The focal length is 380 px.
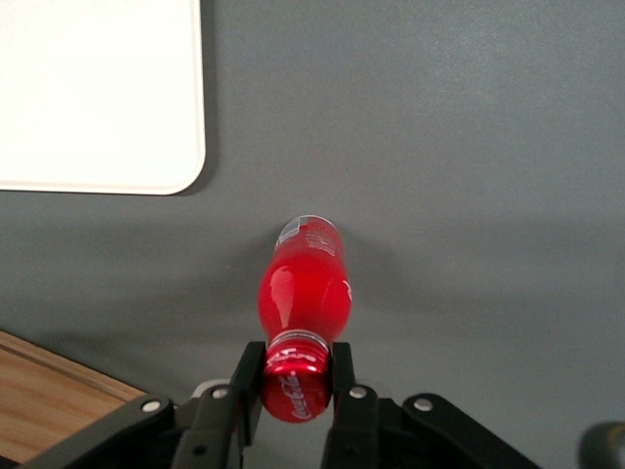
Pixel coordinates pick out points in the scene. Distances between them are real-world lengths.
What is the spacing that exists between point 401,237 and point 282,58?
16.4cm

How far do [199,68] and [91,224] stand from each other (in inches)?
5.93

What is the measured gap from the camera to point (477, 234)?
1.006ft

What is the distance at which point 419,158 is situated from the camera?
0.953ft

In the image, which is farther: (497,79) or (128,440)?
(497,79)

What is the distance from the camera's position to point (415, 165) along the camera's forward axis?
0.292 m

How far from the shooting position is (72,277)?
31.1 cm

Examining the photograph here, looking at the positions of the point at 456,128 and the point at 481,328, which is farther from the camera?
the point at 481,328

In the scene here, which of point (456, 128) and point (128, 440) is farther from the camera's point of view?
point (456, 128)

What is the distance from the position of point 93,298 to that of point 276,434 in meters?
0.206

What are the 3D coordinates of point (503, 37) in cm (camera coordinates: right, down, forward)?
(13.5, -14.3, 26.9)

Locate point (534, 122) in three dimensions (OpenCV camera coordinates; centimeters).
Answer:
(16.6, -8.6, 28.5)

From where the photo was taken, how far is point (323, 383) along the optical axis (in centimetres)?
13.3

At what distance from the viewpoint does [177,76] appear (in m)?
0.271

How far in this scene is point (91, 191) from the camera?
11.37 inches

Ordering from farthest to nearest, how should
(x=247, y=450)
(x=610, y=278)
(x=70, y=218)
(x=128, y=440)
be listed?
1. (x=247, y=450)
2. (x=610, y=278)
3. (x=70, y=218)
4. (x=128, y=440)

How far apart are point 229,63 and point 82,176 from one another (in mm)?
144

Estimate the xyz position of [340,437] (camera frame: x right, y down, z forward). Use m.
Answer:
(0.005, 0.044, 0.082)

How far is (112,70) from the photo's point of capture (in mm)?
270

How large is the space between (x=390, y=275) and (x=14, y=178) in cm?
30.7

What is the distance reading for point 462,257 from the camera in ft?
1.022

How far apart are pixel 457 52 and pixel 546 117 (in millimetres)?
86

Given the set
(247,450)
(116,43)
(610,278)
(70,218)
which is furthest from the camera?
(247,450)
